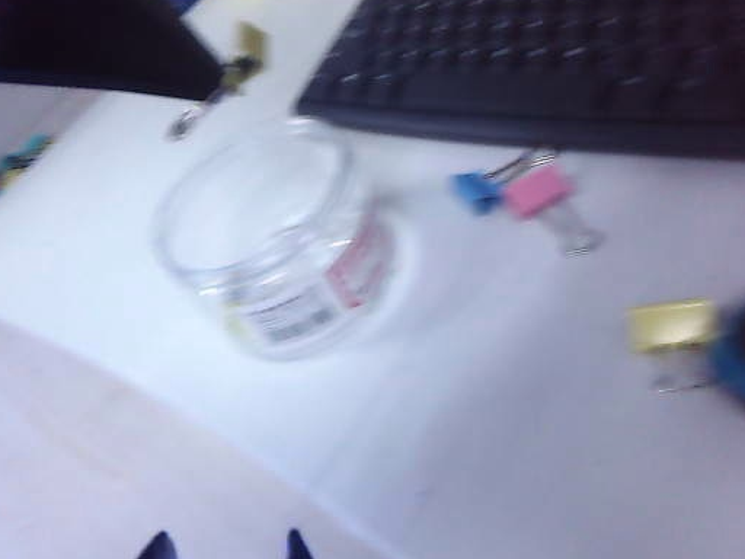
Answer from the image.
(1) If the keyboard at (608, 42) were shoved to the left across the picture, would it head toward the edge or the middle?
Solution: the middle
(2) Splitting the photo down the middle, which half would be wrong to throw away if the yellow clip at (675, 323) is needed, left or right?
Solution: right
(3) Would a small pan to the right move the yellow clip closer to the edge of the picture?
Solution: no
